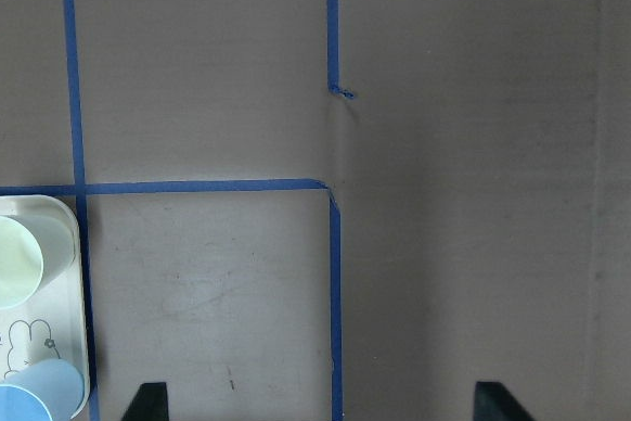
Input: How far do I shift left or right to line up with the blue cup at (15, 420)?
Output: 266 mm left.
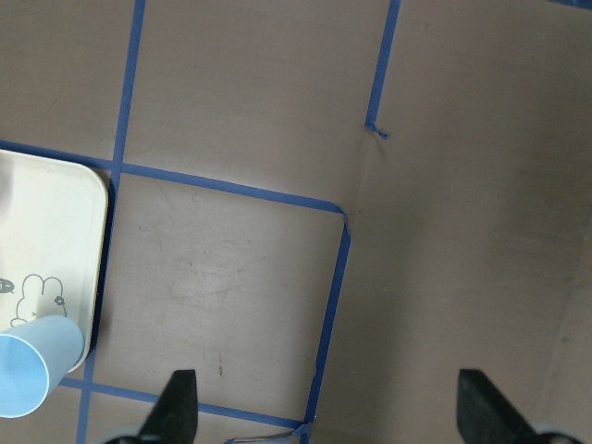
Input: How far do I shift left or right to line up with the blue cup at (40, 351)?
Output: 238 mm left.
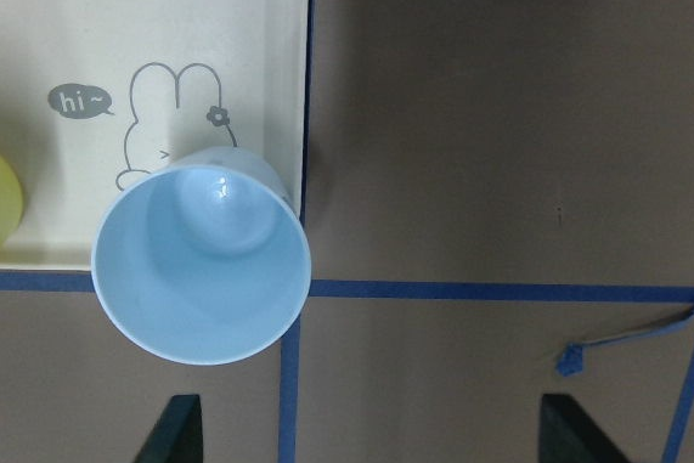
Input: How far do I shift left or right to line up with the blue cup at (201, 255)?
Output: 77 mm left.
